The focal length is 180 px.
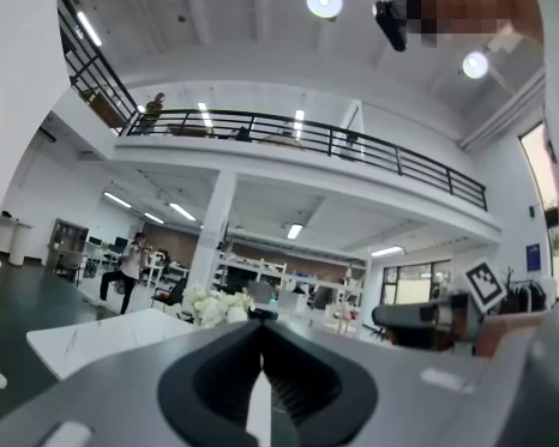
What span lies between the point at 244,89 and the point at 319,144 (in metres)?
4.355

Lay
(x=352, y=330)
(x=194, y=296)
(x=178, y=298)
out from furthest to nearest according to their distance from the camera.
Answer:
(x=178, y=298) > (x=352, y=330) > (x=194, y=296)

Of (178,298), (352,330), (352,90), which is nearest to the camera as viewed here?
(352,330)

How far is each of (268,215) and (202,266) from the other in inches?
114.21

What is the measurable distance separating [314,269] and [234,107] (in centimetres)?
717.4

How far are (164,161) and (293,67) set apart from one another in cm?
340.6

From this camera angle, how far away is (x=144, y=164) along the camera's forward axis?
2634 millimetres

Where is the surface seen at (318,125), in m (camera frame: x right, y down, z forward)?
(0.738, -1.802, 3.123)

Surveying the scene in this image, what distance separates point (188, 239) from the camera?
6.743 m

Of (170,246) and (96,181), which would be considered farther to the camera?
(170,246)

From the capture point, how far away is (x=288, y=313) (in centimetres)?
213.6

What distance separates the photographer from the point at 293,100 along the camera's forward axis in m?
5.591

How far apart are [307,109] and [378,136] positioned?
3.292 m

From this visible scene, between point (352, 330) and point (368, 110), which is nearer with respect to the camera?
point (352, 330)

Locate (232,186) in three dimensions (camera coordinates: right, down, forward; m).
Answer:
(-0.663, -0.534, 2.477)

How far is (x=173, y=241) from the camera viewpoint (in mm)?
6702

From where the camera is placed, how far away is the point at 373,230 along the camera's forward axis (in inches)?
175.65

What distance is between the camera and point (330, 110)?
562.8 cm

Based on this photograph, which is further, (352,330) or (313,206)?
(313,206)

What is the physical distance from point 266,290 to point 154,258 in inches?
207.57

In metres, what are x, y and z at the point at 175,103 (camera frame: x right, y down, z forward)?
(-3.972, -4.864, 5.786)

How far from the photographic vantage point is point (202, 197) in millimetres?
4465

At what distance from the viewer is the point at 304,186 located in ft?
8.457
